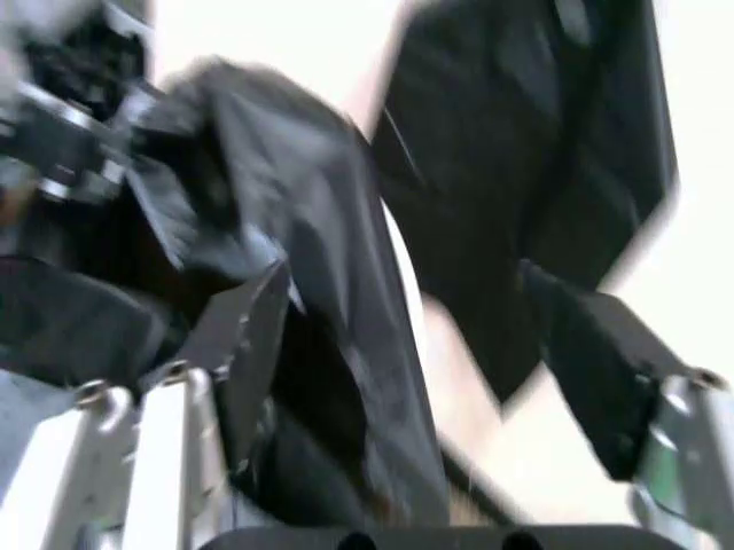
Prompt: Is the separation between the spot at (x=720, y=330) and the camera under 20 centimetres?
Response: No

Prompt: What depth would a depth sensor at the camera report for the spot at (x=389, y=30) (centimetres)? Leave out the unit.
Response: 45.1

Prompt: what depth is the spot at (x=626, y=73) at
Measure in centimetres. Leave out the unit.
Response: 32.7

Prompt: For my depth test, please say which of the spot at (x=593, y=234) and the spot at (x=45, y=23) is the farther object.
Response: spot at (x=45, y=23)

